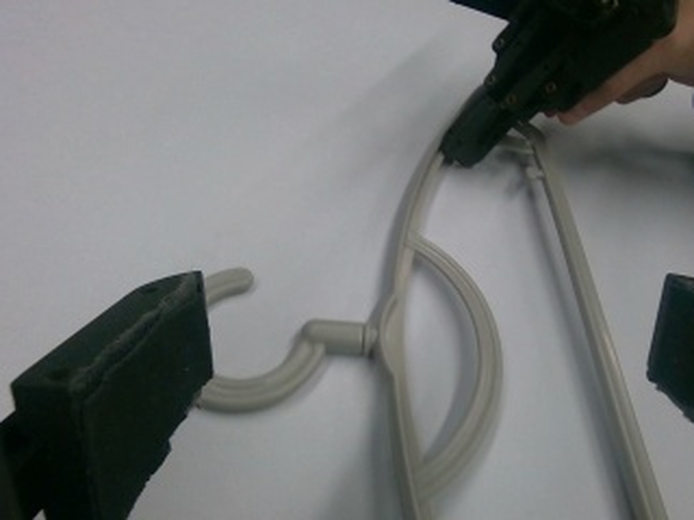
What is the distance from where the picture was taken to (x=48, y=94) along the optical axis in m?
0.299

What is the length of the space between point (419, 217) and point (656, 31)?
14.7 cm

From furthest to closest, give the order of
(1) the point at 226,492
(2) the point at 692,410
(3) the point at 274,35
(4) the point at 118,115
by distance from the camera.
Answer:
(3) the point at 274,35
(4) the point at 118,115
(1) the point at 226,492
(2) the point at 692,410

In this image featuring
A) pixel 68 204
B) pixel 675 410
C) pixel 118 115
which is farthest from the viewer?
pixel 118 115

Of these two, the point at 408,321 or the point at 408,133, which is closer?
the point at 408,321

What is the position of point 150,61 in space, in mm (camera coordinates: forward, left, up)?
(335, 134, 136)

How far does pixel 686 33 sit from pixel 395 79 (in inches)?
7.51

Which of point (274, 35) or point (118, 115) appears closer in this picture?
point (118, 115)

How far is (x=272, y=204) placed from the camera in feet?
0.842

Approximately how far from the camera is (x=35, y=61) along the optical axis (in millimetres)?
319

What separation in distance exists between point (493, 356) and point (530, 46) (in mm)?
170

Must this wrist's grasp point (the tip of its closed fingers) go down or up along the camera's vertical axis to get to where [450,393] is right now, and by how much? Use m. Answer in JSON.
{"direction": "down", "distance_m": 0.048}

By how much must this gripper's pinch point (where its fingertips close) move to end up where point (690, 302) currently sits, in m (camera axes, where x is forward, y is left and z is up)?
(-0.035, -0.041, 0.000)

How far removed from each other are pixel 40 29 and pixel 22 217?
0.614 feet

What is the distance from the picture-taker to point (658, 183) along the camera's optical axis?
0.308m

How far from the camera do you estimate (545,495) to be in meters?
0.170

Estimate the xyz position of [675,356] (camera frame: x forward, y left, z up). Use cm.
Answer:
(8.1, -6.0, -1.8)

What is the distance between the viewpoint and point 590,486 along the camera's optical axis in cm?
17.4

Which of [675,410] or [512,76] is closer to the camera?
[675,410]

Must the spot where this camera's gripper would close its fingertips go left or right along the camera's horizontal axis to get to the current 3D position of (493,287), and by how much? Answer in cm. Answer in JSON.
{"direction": "right", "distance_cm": 5.5}

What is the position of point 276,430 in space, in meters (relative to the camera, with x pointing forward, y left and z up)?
(0.179, 0.026, -0.064)

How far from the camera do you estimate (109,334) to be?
7.2 centimetres

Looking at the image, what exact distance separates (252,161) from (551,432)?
0.689 ft

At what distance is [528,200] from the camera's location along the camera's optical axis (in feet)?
0.922

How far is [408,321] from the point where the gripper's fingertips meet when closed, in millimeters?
106

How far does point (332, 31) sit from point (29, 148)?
0.242 meters

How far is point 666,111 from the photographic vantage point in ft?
1.216
